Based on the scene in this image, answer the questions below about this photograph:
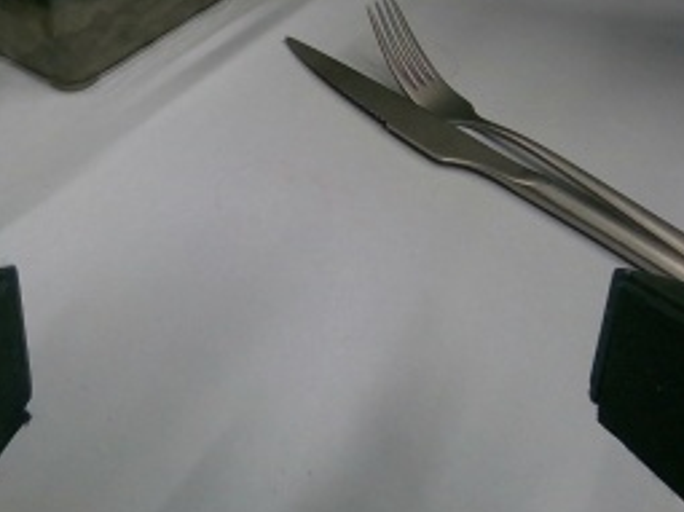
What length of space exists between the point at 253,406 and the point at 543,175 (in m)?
0.144

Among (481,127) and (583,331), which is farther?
(481,127)

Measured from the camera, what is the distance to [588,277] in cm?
20.7

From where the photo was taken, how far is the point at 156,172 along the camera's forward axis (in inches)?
7.77

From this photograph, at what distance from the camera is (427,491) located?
147 mm

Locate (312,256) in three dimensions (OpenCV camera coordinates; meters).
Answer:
(-0.010, 0.000, 0.188)

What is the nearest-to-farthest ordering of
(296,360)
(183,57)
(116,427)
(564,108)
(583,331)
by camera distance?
(116,427)
(296,360)
(583,331)
(183,57)
(564,108)

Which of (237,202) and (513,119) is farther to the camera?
(513,119)

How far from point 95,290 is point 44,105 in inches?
3.60

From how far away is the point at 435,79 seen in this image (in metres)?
0.264

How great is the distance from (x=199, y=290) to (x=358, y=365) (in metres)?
0.051

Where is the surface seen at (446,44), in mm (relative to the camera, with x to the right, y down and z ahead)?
(50, -103, 292)

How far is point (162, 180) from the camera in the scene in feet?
0.641

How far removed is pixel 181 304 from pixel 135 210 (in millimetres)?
41

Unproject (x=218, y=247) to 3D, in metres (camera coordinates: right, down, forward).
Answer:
(-0.040, -0.003, 0.182)

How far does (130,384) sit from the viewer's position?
0.481ft

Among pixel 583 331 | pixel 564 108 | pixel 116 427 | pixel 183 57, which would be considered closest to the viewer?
pixel 116 427

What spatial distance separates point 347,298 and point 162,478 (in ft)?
0.245

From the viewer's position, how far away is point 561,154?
249mm

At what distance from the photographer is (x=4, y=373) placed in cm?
7.4

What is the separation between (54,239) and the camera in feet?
0.559

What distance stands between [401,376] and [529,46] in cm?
21.0

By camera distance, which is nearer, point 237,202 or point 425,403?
point 425,403
